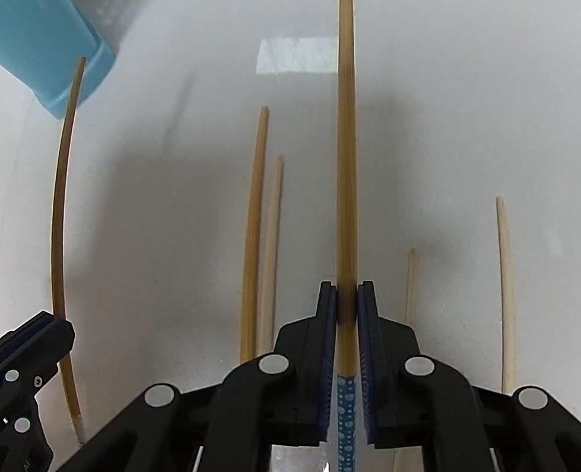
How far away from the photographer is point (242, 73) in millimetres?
242

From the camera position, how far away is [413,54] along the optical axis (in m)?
0.229

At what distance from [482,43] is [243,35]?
0.187m

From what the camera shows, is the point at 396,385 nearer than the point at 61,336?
Yes

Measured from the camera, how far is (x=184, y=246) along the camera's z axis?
22.3cm

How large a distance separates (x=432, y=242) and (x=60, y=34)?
0.974ft

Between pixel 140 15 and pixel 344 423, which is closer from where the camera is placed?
pixel 344 423

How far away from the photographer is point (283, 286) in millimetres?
211

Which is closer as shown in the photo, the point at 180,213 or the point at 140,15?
the point at 180,213

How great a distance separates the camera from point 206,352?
209mm

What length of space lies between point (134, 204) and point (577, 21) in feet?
1.352

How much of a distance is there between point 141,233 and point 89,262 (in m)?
0.048

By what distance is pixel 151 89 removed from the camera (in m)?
0.251

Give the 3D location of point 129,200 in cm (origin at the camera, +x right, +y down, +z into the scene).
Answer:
(-11.2, -2.2, 23.5)

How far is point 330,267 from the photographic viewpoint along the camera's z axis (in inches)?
8.22

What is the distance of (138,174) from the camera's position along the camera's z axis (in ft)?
0.779

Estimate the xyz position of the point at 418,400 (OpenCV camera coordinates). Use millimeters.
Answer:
(25, 35, 68)
